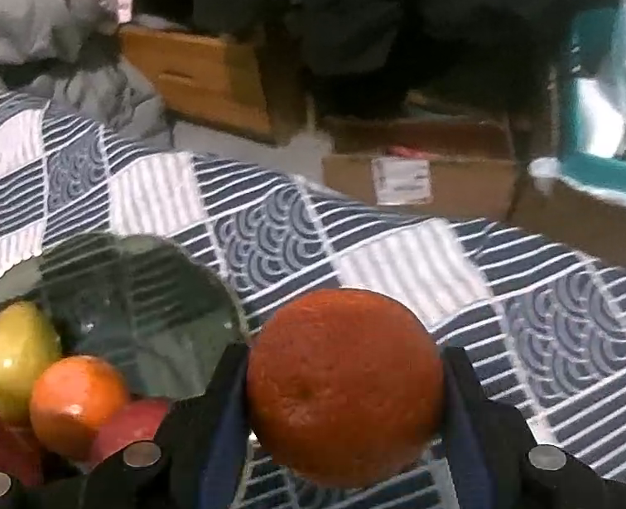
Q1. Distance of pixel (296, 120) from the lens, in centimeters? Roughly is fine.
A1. approx. 92 centimeters

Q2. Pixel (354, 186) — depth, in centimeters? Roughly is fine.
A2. approx. 71 centimeters

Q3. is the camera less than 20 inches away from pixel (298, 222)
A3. yes

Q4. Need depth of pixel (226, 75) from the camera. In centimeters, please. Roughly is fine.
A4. approx. 82 centimeters

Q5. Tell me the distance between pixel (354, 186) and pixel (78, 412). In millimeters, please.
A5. approx. 523 millimeters

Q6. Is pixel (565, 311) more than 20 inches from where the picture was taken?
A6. no

